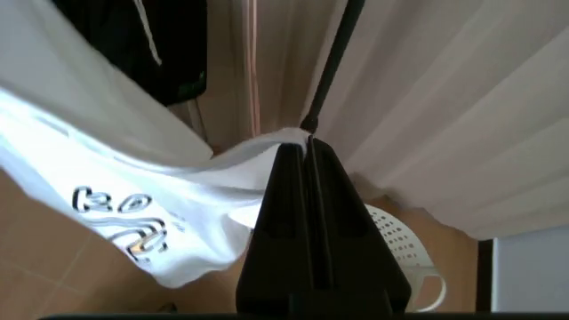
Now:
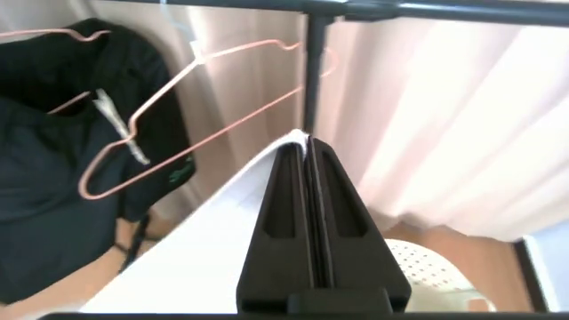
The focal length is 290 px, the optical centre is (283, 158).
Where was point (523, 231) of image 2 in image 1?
[493, 233]
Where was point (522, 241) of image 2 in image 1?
[489, 240]
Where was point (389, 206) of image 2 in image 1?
[378, 179]
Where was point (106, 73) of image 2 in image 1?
out of view
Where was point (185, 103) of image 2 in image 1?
[210, 16]
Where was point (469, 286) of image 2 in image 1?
[430, 264]
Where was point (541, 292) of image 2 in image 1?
[488, 288]
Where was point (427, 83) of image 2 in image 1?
[458, 58]
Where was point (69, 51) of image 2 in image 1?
out of view
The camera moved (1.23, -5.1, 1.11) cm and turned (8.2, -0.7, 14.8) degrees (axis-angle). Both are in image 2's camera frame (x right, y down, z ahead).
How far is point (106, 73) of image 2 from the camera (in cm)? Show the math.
Same point in image 1: out of view, so can't triangulate
Depth ≈ 51.2 cm
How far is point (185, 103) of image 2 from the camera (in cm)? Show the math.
Same point in image 1: (210, 16)
Lens distortion: small
With the camera's turn undone = (210, 16) rotated by (-8.2, 0.7, -14.8) degrees = (191, 85)
Parallax in y = 85 - 103 = -18 px
Pixels from centre = 85 - 158 = -73 px
Depth = (focal length · move down - pixels from centre · move ahead) / parallax = (290 · (-5.1) - (-73) · 1.11) / (-18) = (-1479 - (-81.03)) / (-18) = -1397.97 / (-18) = 77.7 cm
